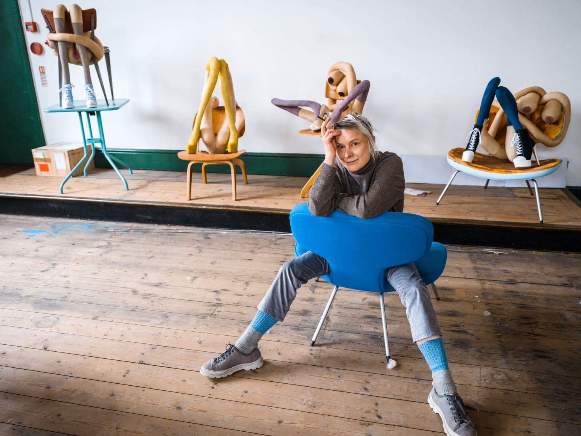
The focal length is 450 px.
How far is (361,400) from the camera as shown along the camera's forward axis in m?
1.80

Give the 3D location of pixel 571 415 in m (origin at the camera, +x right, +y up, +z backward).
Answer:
(1.07, -0.75, -1.71)

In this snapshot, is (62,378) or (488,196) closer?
(62,378)

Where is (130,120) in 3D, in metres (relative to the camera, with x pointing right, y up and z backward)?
(-1.70, 1.04, -4.76)

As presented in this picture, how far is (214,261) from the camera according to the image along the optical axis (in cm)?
304

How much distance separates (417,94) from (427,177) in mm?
760

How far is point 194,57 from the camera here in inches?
174

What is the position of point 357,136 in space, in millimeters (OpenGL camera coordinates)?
(270, 327, -1814)

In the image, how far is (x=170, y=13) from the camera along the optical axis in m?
4.34

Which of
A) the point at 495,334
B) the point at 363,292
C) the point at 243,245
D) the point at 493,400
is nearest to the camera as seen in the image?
the point at 493,400

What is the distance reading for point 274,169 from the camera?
4.58 m

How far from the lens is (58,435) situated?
1647mm

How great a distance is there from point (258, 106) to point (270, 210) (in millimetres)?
1406

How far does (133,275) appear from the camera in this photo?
2.85 metres

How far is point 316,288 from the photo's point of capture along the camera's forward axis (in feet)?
8.82

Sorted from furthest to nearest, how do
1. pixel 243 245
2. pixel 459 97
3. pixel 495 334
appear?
1. pixel 459 97
2. pixel 243 245
3. pixel 495 334

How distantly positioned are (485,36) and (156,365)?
3.61m

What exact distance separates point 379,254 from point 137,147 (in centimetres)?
378

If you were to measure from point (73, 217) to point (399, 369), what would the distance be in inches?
125

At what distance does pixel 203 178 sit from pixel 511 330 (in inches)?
118

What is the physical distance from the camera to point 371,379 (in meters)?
1.92

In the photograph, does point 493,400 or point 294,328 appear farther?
point 294,328
